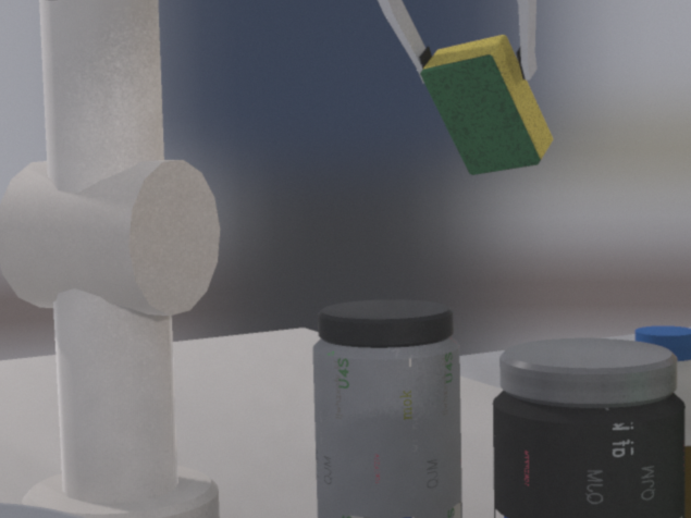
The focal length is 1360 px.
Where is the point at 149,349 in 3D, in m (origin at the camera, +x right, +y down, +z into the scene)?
(-0.107, 0.049, 0.739)

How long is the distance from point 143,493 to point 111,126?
200mm

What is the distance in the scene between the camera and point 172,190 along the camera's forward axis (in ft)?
2.39

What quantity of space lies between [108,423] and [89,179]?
0.13 m

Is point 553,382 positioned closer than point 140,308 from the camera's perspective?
Yes

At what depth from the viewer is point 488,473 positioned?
2.986 ft

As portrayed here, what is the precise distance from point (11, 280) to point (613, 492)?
0.38 metres

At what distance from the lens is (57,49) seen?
2.354 feet

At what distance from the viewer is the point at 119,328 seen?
2.392 feet

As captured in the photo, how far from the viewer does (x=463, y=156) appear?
1.25m

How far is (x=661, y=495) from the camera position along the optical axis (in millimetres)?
513

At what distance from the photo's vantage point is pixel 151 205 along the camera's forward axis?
2.335ft

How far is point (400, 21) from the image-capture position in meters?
1.20

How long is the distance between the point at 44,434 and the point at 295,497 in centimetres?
27.1

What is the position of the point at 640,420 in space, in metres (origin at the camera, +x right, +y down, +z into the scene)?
(0.109, 0.059, 0.505)

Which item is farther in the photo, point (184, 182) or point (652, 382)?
point (184, 182)

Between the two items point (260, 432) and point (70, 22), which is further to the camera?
point (260, 432)

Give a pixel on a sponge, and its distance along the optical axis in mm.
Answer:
[488, 106], 1195 mm

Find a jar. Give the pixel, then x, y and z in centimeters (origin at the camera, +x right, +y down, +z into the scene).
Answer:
(589,440), at (9.0, 6.7, 50.4)
